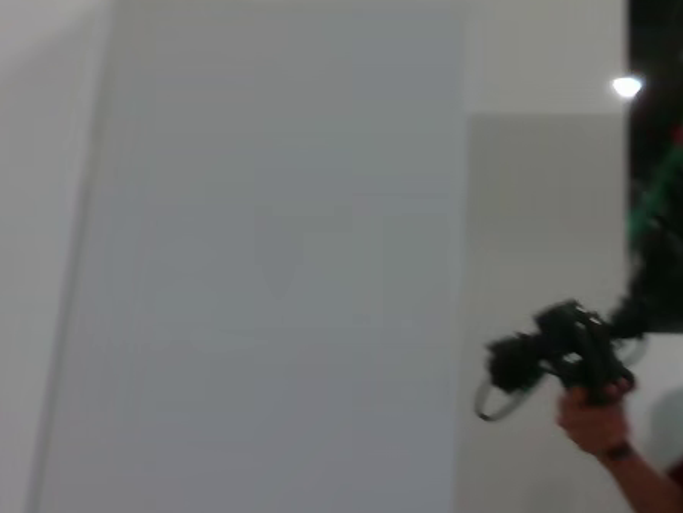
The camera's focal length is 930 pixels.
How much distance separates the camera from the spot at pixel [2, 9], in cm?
80.8 centimetres

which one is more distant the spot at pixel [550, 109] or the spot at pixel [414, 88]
the spot at pixel [550, 109]

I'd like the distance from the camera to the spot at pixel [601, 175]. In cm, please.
215.5 centimetres

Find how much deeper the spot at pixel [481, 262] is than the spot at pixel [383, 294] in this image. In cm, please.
116.1 centimetres

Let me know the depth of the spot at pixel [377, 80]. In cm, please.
101.8 centimetres

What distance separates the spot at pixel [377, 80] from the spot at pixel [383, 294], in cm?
24.5 centimetres

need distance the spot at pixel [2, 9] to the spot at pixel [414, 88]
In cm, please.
42.1 centimetres

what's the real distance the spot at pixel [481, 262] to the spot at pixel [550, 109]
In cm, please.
42.8 centimetres

